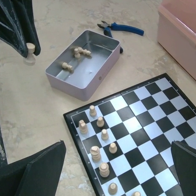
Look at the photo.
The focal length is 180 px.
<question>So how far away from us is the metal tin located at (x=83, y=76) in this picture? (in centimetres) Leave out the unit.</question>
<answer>50.1</answer>
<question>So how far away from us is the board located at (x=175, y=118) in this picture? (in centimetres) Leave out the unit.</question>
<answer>39.6</answer>
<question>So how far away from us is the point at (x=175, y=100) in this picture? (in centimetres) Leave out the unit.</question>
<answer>42.3</answer>
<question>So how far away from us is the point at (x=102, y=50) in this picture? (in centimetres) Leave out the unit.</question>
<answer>55.4</answer>
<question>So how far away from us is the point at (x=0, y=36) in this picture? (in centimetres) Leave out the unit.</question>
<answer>28.4</answer>
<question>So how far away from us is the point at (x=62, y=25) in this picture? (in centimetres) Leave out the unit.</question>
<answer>63.7</answer>
